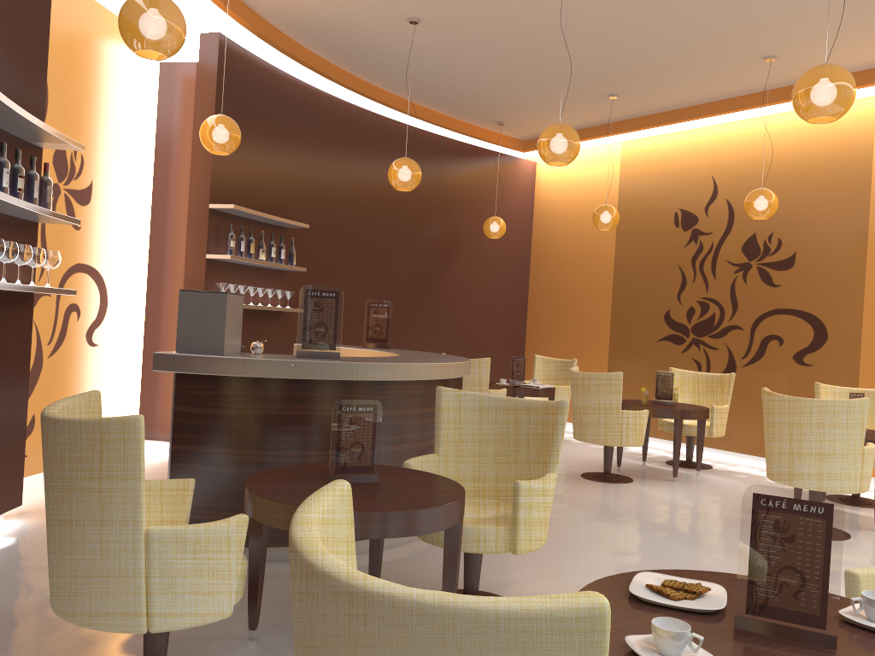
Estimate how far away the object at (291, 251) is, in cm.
776.0
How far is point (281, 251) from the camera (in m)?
7.563
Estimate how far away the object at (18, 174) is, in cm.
402.0
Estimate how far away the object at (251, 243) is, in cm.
713.4
